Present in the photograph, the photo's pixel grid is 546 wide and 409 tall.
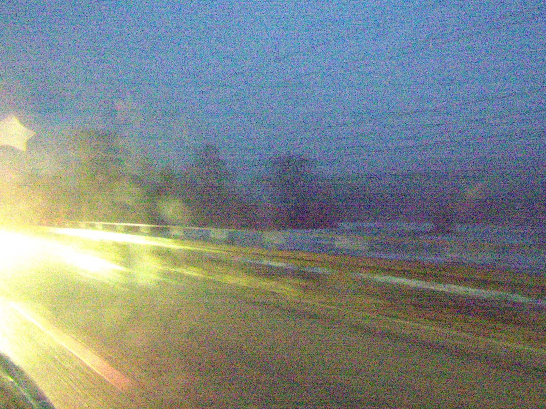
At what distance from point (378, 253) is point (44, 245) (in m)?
21.5

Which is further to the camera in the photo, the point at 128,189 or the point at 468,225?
the point at 128,189

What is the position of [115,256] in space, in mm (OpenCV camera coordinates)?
(-5512, 1764, 12162)

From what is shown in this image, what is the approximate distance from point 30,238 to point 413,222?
900 inches

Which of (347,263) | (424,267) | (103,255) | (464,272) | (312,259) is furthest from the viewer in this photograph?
(312,259)

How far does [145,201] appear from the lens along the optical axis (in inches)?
3042

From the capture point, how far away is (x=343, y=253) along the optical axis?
2661 centimetres

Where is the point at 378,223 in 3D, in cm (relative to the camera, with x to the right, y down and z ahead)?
(227, 40, 724)

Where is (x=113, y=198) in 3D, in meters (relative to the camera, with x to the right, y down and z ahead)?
(-32.11, -1.18, 69.86)

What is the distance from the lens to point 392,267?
20976 mm

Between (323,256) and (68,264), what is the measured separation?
1775 cm

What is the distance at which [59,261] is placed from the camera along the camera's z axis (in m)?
11.1

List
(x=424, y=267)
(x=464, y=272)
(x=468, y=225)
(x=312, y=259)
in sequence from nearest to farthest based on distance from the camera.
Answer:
(x=468, y=225) → (x=464, y=272) → (x=424, y=267) → (x=312, y=259)

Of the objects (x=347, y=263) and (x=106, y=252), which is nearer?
(x=106, y=252)

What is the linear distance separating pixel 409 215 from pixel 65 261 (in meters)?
10.3

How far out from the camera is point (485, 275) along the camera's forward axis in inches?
691

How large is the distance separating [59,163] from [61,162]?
3.25 ft

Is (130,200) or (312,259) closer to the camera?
(312,259)

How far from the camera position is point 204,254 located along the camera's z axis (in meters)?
10.8

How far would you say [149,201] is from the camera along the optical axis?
74.5 metres

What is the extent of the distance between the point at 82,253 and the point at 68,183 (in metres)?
76.3

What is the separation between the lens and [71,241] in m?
18.8

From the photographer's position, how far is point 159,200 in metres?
79.1
